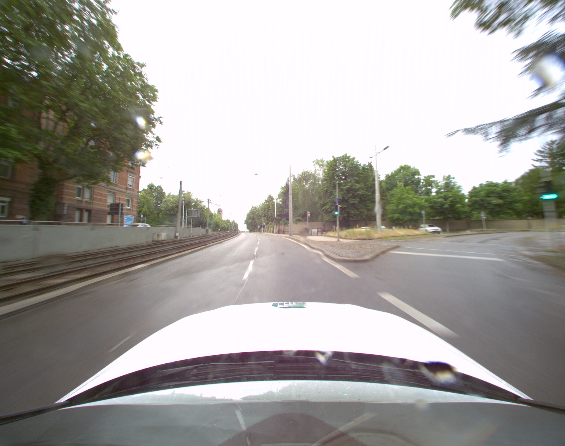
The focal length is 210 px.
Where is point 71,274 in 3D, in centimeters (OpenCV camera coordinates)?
(-768, 187, 755)

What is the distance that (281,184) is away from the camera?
56.6m

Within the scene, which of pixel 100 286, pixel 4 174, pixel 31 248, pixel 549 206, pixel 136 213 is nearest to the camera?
pixel 100 286

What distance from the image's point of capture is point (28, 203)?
22001mm

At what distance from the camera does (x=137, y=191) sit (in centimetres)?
3682

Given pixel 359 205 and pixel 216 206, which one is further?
pixel 216 206

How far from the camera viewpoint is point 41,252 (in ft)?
37.2

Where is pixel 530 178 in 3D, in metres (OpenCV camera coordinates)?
(44.20, -7.72, 38.37)

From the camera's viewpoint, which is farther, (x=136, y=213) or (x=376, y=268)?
(x=136, y=213)

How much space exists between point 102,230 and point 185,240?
305 inches

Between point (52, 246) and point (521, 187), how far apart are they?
6198 centimetres

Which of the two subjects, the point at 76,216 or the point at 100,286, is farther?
the point at 76,216

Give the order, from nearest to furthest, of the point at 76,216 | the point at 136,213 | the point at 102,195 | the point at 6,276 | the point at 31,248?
the point at 6,276 < the point at 31,248 < the point at 76,216 < the point at 102,195 < the point at 136,213

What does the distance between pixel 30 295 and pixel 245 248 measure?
8.51m

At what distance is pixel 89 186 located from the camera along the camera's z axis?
23.3m

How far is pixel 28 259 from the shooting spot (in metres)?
10.1

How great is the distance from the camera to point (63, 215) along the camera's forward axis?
2509 centimetres

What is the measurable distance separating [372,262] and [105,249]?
55.5 feet

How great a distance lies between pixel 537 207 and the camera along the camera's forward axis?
35.4m

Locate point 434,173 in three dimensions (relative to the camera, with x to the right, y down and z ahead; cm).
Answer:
(3985, -1273, 5696)

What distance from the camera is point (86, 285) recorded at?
516cm

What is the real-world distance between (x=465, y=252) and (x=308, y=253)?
6.95 m

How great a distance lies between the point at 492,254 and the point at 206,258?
1226 cm
